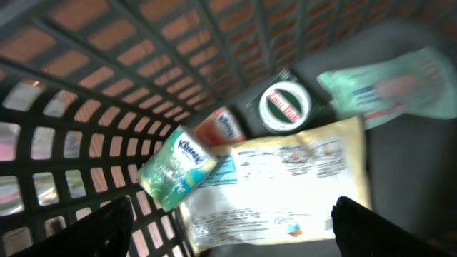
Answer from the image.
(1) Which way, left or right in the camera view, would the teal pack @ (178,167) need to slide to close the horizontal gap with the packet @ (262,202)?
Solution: Right
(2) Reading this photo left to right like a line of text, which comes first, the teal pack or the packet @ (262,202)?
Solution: The teal pack
